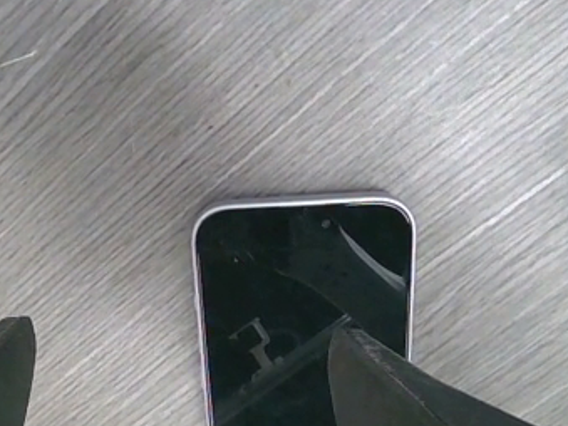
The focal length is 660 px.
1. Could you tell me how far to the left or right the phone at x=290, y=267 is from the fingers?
3.5cm right.
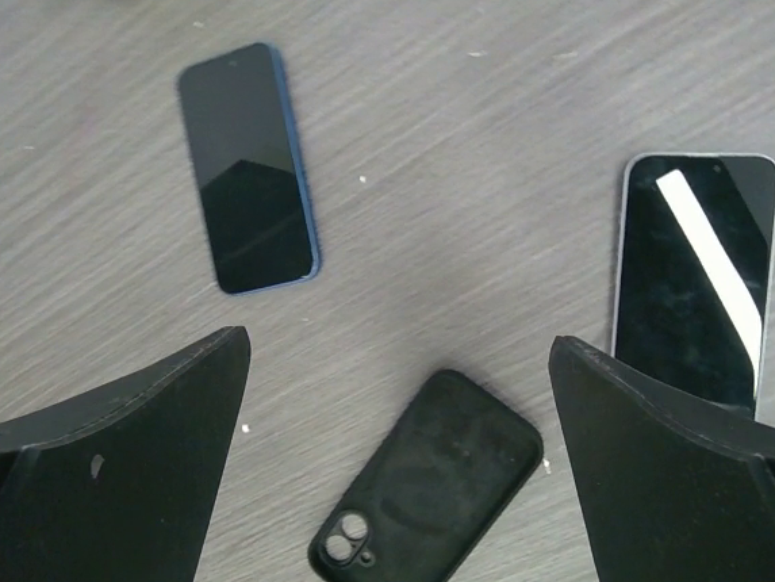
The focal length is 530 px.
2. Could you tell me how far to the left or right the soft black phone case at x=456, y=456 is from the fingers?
3.1cm right.
